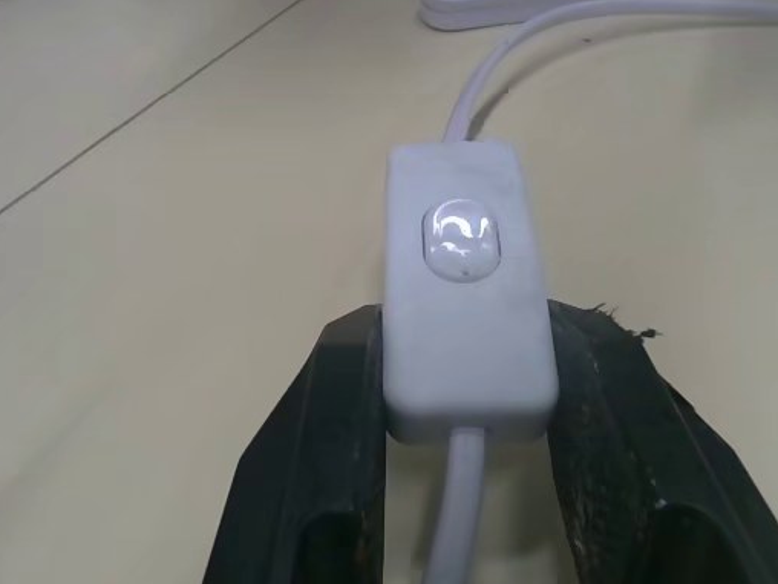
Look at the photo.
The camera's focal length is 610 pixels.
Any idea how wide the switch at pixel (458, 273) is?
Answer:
2.2 cm.
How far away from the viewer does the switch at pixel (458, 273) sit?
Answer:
8.5 cm.
